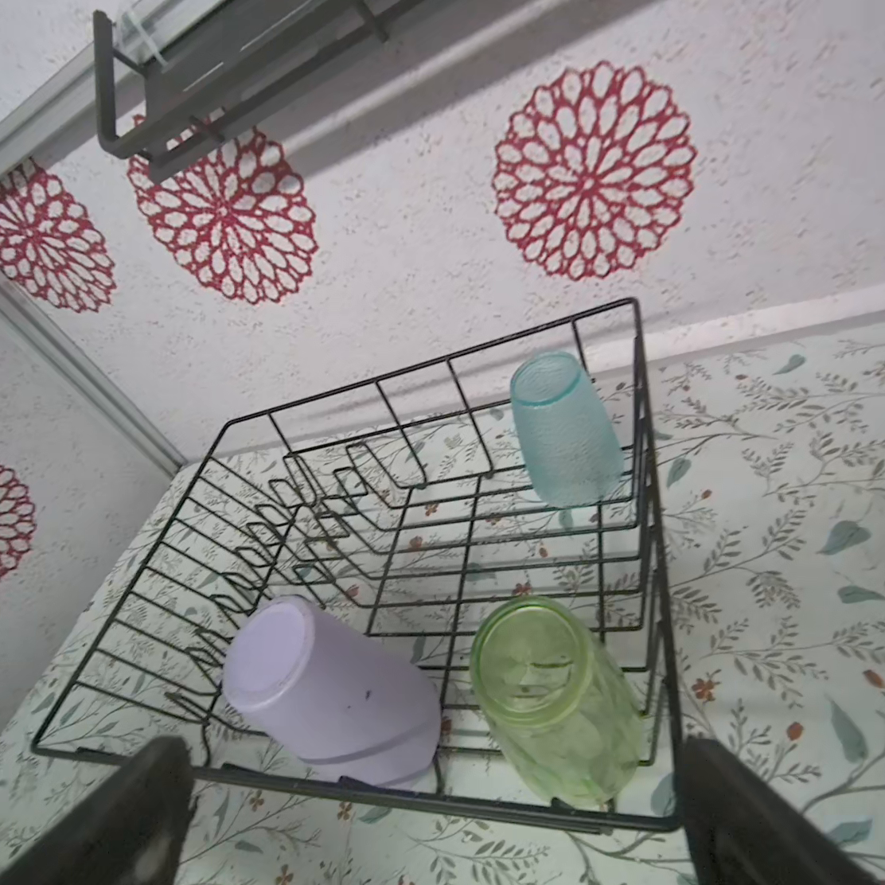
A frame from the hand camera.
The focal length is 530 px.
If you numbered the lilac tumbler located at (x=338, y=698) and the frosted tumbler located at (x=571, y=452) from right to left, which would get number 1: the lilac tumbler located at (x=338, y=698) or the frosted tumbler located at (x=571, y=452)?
the frosted tumbler

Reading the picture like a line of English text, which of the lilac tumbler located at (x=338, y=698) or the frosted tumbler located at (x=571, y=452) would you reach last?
the frosted tumbler

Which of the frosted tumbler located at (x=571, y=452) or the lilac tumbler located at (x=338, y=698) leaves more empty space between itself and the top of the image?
the lilac tumbler

